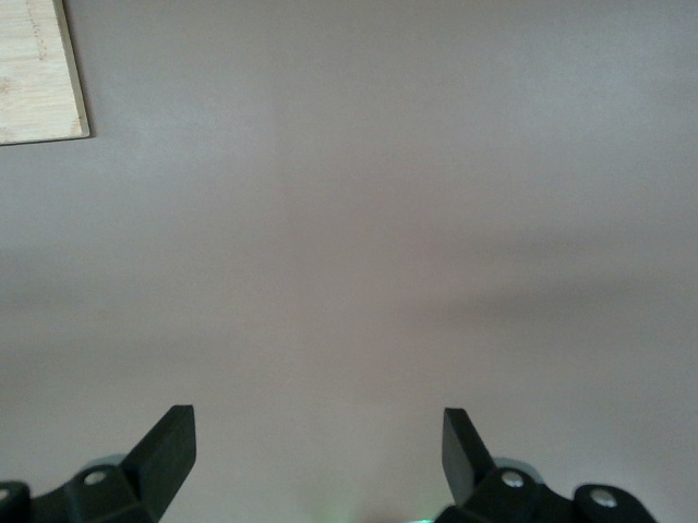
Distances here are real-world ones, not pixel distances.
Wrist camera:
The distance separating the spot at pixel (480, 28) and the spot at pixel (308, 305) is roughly 40.8 cm.
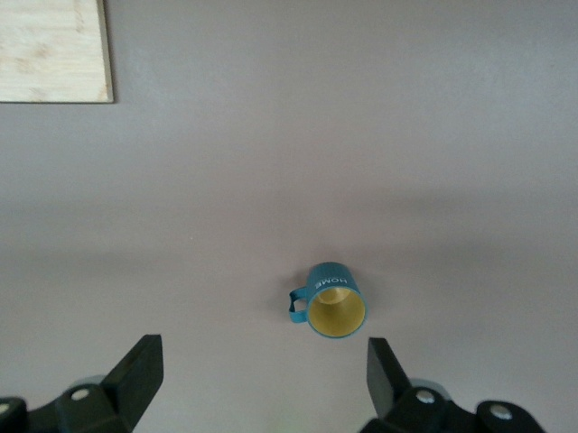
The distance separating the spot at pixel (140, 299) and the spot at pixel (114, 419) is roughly 52.7 cm.
